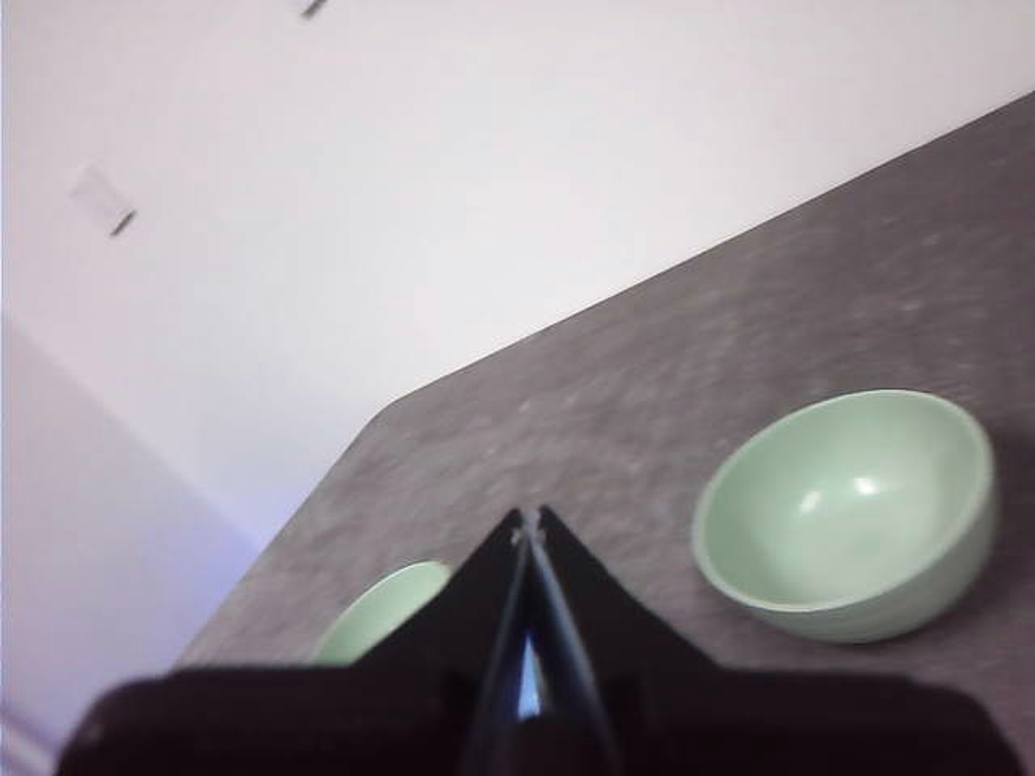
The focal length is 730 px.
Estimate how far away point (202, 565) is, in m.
1.49
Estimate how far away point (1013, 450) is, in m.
0.37
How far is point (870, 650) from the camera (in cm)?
32.9
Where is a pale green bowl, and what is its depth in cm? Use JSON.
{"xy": [846, 524], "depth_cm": 39.0}
